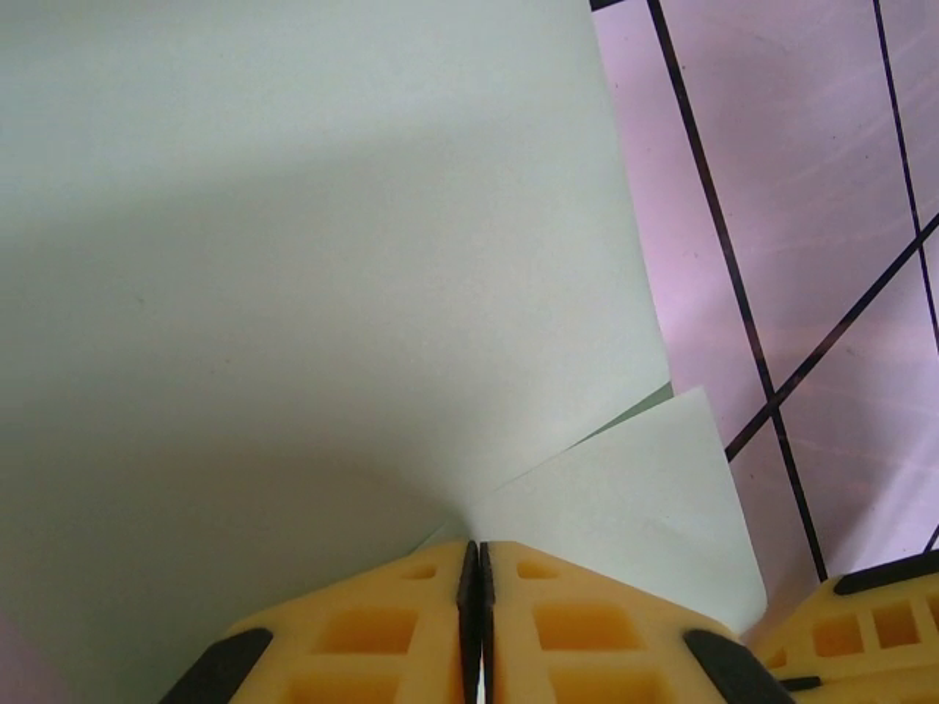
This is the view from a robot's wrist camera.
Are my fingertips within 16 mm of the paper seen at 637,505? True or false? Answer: false
